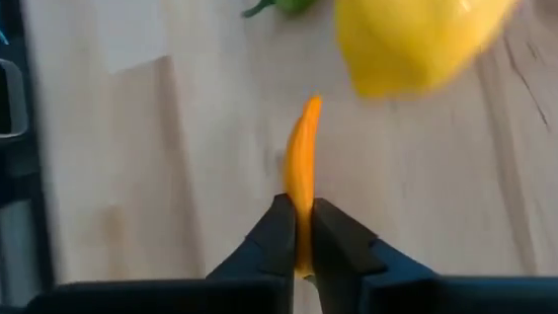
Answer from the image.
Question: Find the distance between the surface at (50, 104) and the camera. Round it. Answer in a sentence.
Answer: From the look of it, the surface at (50, 104) is 19 centimeters from the camera.

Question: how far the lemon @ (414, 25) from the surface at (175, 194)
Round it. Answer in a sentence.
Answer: From the lemon @ (414, 25) to the surface at (175, 194) it is 13 centimeters.

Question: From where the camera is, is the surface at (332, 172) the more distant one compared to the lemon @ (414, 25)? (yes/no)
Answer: yes

